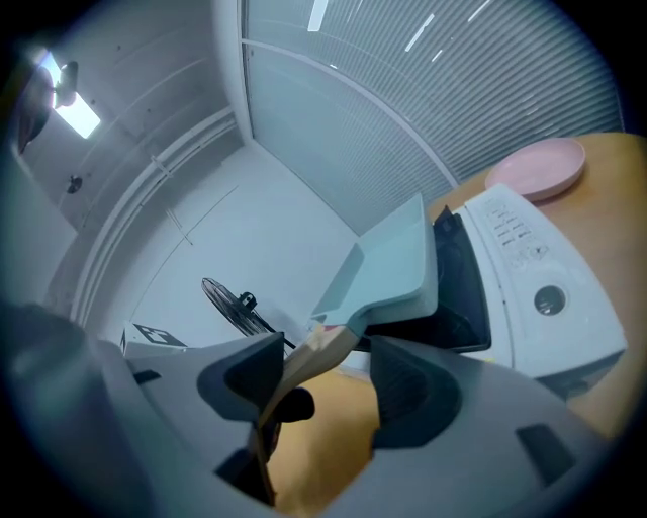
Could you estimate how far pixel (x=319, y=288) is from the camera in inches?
66.7 inches

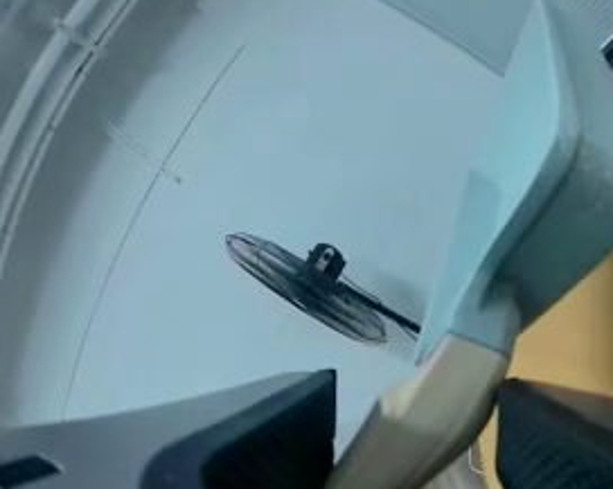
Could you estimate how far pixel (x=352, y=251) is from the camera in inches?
70.7 inches

